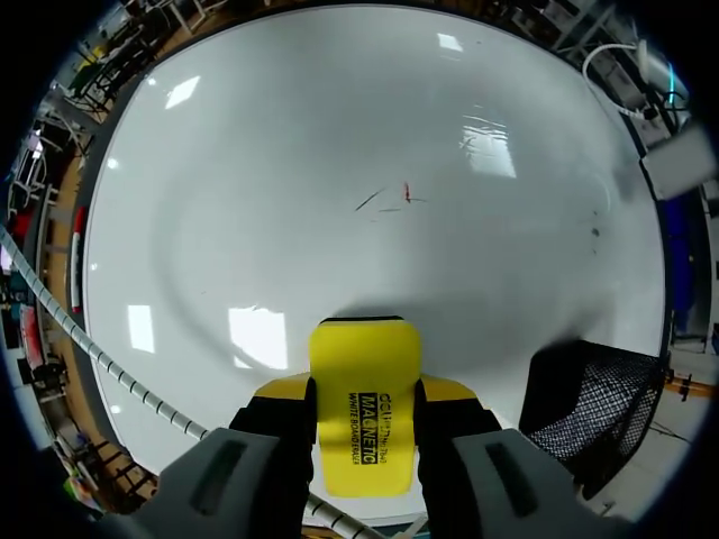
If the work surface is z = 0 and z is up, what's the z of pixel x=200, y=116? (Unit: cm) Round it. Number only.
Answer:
0
